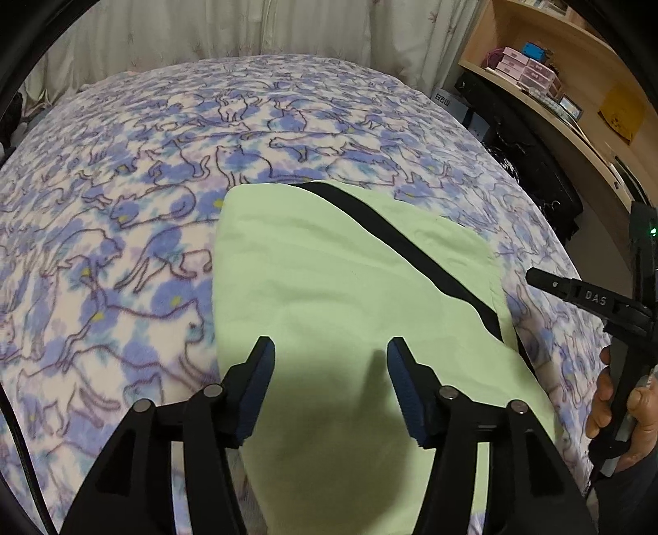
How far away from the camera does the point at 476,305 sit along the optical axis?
222 millimetres

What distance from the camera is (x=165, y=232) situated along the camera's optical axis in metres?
0.218

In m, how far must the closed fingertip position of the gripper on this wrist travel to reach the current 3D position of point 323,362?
0.015

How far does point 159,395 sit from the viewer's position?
0.472 feet

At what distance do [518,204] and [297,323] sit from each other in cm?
54.6

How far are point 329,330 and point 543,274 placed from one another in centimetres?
21.3

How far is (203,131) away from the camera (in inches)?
12.27

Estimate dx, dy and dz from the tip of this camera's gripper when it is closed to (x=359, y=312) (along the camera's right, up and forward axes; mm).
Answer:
(21, 13, 31)

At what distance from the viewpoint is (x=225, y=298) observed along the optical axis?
157 millimetres

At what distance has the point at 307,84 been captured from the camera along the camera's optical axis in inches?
19.47

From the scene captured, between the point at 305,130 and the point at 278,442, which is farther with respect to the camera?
the point at 305,130

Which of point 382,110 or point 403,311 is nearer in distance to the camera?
point 403,311

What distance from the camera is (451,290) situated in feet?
0.729

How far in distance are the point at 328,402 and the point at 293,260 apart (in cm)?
9.5

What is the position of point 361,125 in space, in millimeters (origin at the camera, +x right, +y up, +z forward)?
(65, 294, 419)

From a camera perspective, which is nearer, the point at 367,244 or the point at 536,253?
the point at 367,244

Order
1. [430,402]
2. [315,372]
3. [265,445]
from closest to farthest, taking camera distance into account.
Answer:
[430,402]
[265,445]
[315,372]

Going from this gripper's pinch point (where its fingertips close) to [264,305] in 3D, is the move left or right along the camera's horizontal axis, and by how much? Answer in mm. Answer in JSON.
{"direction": "left", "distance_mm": 39}

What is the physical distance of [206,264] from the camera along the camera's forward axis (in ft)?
0.693

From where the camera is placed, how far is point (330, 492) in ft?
0.328

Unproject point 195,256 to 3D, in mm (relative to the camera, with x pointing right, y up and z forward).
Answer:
(-122, 21, 213)

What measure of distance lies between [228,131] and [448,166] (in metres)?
0.401

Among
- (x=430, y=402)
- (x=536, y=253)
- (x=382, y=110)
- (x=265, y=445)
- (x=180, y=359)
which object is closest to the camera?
(x=430, y=402)

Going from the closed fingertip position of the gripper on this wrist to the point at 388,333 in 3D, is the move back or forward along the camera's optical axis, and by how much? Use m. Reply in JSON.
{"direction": "forward", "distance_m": 0.029}

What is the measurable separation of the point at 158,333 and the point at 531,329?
0.419m

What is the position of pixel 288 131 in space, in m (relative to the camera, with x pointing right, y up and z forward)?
(-0.062, 0.234, 0.352)

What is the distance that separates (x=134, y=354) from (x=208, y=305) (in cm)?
7.9
